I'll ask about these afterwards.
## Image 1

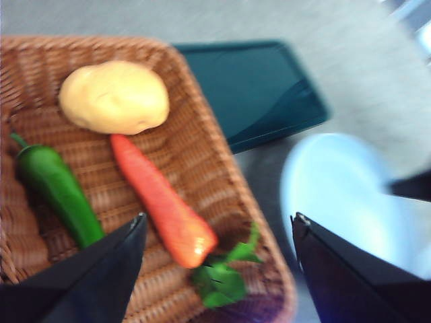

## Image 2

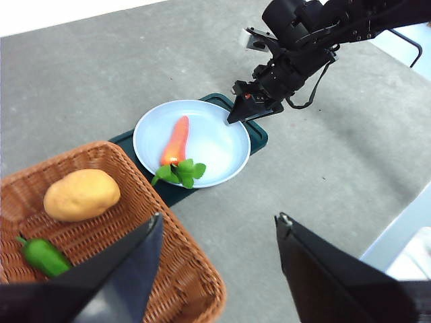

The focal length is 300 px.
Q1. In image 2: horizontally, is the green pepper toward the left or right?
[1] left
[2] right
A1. 1

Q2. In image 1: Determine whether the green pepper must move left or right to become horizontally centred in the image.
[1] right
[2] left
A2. 1

